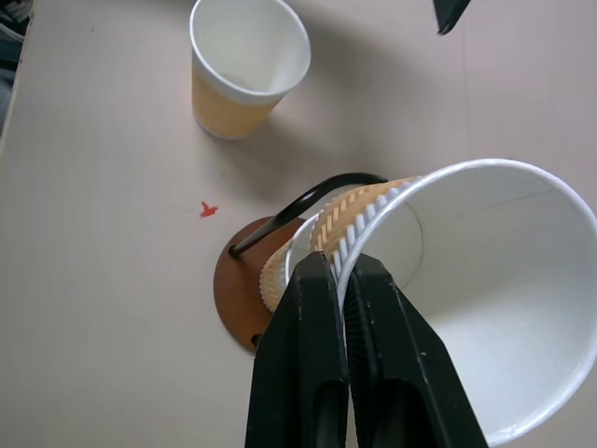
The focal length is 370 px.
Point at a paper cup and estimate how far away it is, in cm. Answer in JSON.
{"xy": [252, 50], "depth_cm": 25.3}
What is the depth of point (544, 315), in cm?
9.8
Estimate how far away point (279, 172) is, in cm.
29.3
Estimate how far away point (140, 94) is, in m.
0.26
